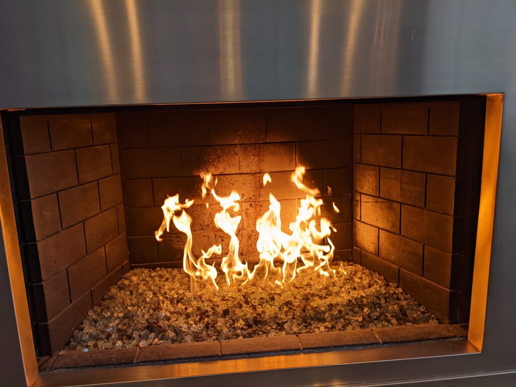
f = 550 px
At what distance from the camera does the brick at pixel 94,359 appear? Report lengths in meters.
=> 1.36
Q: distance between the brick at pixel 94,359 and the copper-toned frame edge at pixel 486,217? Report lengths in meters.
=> 1.02
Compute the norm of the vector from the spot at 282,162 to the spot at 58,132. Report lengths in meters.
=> 0.73
